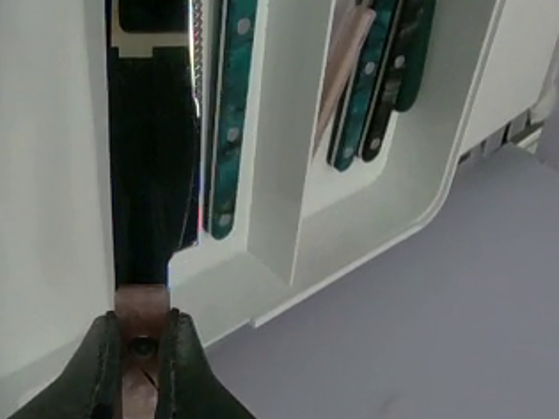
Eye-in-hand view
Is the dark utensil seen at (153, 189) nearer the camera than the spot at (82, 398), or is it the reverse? the spot at (82, 398)
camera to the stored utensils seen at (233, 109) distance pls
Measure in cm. 27 centimetres
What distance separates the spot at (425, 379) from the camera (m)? 0.42 metres
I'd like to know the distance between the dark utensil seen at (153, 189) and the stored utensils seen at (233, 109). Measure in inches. 6 inches
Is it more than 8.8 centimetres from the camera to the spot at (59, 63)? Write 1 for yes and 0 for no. 1
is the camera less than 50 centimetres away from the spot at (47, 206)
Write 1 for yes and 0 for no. 1
